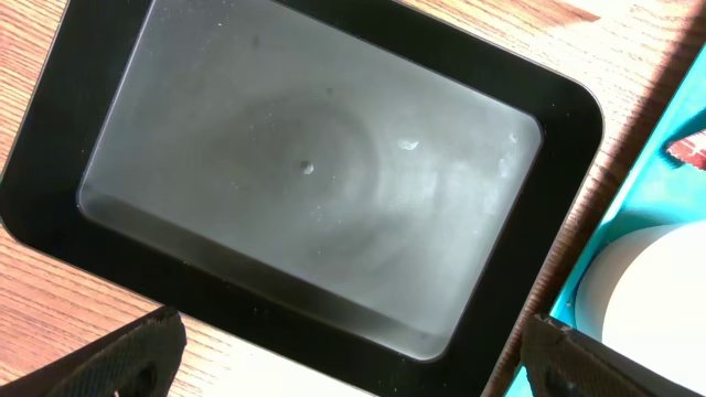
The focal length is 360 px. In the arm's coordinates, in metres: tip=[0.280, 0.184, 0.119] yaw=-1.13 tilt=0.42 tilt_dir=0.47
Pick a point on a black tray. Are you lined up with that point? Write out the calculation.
Black tray: at (45, 220)
Going straight down, the gripper lands at: (355, 246)
Offset right in the picture: about -0.177 m
Offset up in the picture: about 0.016 m
Picture right, in the arm's axes = (cos(yaw), sin(yaw)) = (cos(-1.13), sin(-1.13)) = (0.427, -0.904)
Picture up, in the arm's axes = (-sin(yaw), cos(yaw)) = (0.904, 0.427)
Move = offset right * picture right + offset up * picture up = -0.177 * (0.427, -0.904) + 0.016 * (0.904, 0.427) = (-0.061, 0.167) m
New position = tip + move = (0.280, 0.184) + (-0.061, 0.167) = (0.219, 0.351) m
Distance to move = sqrt((-0.061)^2 + 0.167^2) = 0.178 m
Lined up (within 0.02 m)? 0.178 >= 0.02, so no
